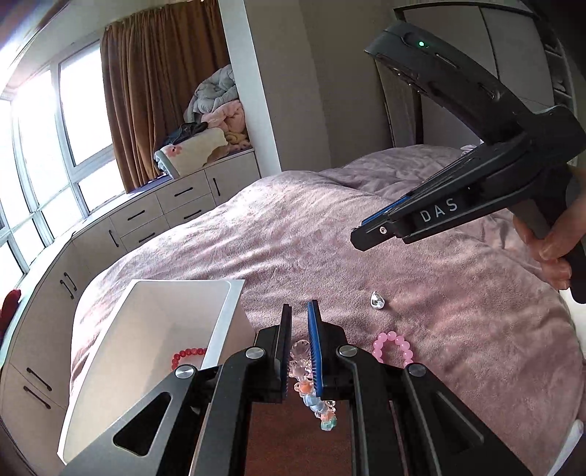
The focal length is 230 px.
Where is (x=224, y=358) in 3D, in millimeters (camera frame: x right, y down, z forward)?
(-63, 95, 179)

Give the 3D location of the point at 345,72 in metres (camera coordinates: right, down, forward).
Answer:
(0.378, -1.371, 1.271)

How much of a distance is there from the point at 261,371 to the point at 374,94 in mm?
2106

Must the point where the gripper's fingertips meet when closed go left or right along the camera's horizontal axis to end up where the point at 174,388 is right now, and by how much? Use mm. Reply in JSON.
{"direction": "left", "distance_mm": 38}

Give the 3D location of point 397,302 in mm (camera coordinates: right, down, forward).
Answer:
(141, 69, 284)

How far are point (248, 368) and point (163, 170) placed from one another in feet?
5.417

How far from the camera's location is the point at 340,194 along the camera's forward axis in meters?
0.473

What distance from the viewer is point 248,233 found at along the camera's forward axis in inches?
18.48

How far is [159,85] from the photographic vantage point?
1.177m

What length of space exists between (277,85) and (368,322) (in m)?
1.287

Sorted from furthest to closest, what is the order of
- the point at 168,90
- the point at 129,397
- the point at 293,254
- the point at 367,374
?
the point at 168,90 → the point at 293,254 → the point at 129,397 → the point at 367,374

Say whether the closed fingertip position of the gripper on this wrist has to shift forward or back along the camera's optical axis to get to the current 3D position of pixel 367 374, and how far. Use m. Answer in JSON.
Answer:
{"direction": "back", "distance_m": 0.068}

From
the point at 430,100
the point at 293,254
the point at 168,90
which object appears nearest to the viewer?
the point at 293,254

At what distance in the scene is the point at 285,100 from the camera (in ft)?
3.554

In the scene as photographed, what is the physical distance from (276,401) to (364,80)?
2.056 m

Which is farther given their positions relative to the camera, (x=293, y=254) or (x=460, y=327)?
(x=293, y=254)

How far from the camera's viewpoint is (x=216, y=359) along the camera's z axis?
161mm

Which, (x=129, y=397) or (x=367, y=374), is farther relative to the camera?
(x=129, y=397)

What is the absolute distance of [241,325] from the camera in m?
0.240

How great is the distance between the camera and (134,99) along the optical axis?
1.081 metres

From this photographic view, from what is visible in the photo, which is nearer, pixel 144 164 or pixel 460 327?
pixel 460 327

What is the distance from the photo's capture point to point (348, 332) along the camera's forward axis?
10.37 inches

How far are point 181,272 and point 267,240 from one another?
0.622 ft

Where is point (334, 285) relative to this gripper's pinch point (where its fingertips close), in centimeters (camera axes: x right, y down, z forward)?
(6.0, 1.4, 20.3)

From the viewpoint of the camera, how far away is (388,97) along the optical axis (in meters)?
1.541

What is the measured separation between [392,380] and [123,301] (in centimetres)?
30.7

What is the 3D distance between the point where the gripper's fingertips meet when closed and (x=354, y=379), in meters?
0.071
